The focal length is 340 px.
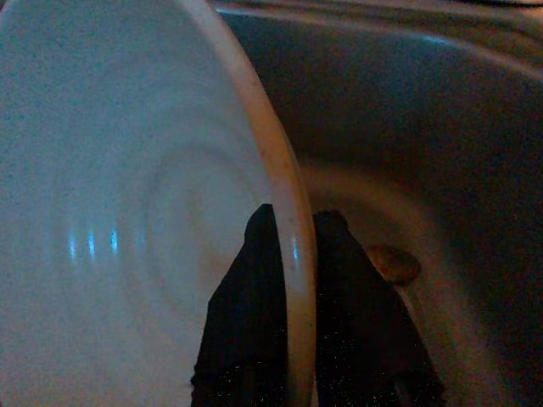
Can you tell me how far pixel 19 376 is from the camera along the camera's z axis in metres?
0.143

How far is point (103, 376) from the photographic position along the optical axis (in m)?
0.141

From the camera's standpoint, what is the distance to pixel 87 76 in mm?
119

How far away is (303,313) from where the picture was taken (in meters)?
0.062

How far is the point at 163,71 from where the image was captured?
0.352 feet

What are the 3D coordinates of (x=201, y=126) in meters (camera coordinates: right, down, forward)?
(-0.022, -0.024, 0.111)

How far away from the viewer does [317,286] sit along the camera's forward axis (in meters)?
0.065

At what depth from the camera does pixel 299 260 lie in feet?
0.204

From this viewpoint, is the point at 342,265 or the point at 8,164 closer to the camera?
the point at 342,265

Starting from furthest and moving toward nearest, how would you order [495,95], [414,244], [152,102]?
[414,244] → [495,95] → [152,102]

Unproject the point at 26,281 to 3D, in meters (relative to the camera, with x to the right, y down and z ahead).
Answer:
(-0.104, 0.036, 0.145)

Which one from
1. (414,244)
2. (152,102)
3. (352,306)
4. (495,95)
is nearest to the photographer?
(352,306)

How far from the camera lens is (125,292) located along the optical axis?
14.8cm

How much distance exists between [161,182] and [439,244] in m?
0.270

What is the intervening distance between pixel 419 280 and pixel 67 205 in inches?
11.32

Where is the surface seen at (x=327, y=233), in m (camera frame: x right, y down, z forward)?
(0.012, 0.007, 0.072)

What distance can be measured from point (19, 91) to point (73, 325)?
0.098 metres

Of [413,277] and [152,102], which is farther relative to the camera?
[413,277]

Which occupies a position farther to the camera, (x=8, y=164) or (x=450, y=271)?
(x=450, y=271)

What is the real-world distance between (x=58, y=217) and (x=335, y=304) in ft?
0.436

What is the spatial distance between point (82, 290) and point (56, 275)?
0.013 metres

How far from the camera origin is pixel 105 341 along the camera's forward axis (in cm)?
14.6

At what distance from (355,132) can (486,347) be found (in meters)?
0.212
